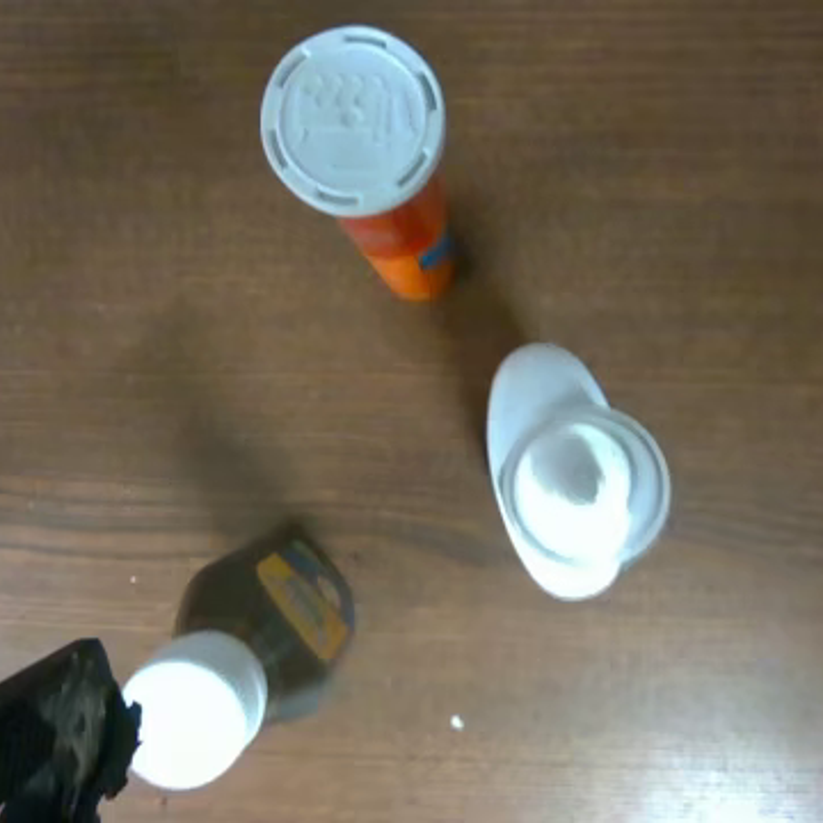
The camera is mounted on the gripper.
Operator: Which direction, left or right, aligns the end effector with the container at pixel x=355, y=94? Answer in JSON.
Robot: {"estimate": "left"}
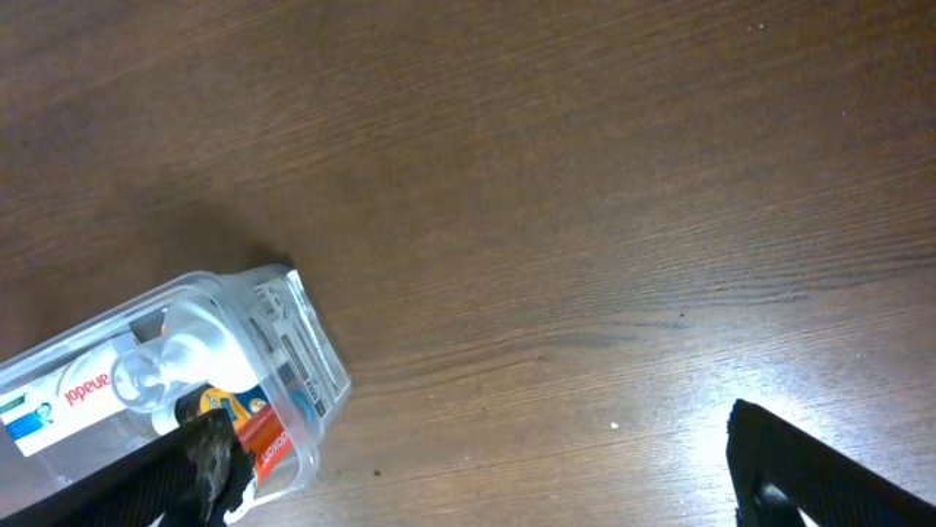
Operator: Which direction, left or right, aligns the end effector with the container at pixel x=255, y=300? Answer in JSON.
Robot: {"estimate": "left"}
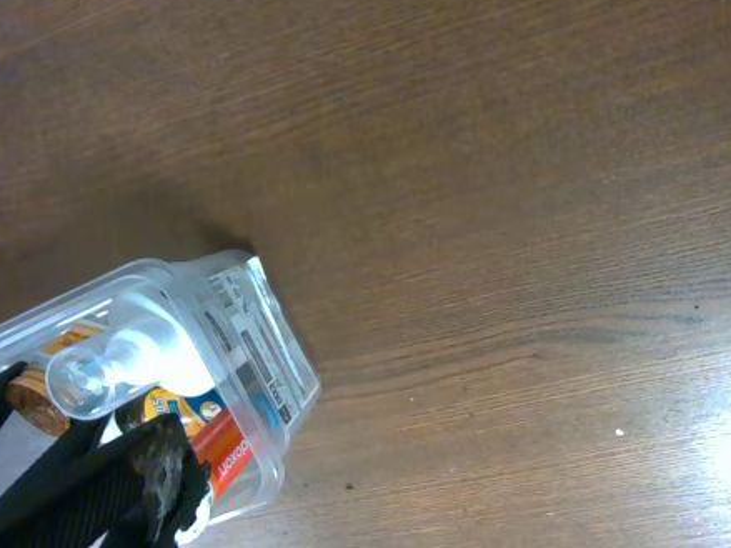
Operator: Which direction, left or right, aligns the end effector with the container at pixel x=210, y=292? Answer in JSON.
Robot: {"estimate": "left"}
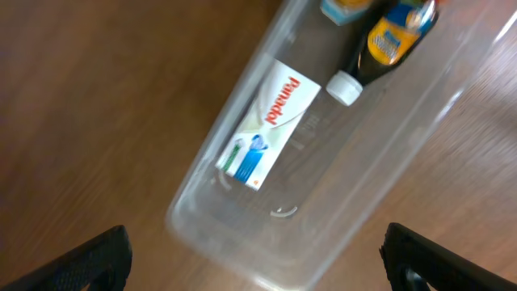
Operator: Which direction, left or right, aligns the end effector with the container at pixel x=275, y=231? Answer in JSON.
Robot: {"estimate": "right"}
